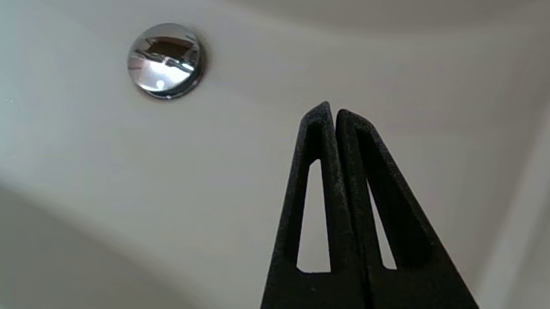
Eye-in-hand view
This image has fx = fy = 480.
Which sits closer to the camera, pixel 361,300 or the drain stopper seen at 166,60, in this frame?

pixel 361,300

Okay, pixel 203,16 versus pixel 172,258: which one's closer to the camera?

pixel 172,258

what is distance of pixel 0,171 to the camera

0.427 metres

Does the camera see pixel 479,43 from a shorter distance than pixel 53,76? Return a boolean.

true

For this image, determine the depth of pixel 502,290.

0.230 metres

Tell me the distance between pixel 361,300 and the drain stopper seen at 166,60.

0.378 metres

Can you estimate how far pixel 53,76 is from pixel 0,171?

0.095 metres

Distance, pixel 203,16 to pixel 502,290?

0.332 metres

